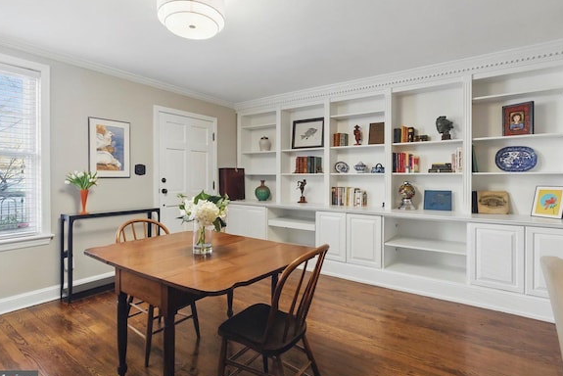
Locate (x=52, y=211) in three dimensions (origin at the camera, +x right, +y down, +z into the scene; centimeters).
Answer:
(-225, 23, 301)

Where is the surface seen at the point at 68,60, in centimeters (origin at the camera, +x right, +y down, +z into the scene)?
(-215, -129, 305)

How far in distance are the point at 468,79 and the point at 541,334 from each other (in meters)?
2.39

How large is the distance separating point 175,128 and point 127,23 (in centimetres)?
186

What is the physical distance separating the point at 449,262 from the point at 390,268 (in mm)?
728

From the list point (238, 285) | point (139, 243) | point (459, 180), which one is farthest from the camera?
point (459, 180)

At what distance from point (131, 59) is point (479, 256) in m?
3.95

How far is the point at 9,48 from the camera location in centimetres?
272

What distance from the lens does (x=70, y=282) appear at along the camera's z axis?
9.66 ft

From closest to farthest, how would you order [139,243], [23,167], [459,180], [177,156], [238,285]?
[238,285], [139,243], [23,167], [459,180], [177,156]

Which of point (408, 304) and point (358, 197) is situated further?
point (358, 197)

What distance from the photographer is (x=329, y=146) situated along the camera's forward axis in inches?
162

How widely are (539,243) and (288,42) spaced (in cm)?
279

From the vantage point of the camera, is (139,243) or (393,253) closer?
(139,243)

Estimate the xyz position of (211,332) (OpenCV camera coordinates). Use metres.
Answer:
(-0.54, 1.12, 2.38)

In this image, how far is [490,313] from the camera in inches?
107

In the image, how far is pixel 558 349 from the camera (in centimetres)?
215

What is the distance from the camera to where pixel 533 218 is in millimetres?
2787

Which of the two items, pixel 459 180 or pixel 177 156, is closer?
pixel 459 180

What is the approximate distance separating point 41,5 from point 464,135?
12.6 feet

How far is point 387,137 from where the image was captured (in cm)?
365

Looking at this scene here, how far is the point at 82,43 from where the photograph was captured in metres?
2.74

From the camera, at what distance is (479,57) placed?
3.00 meters
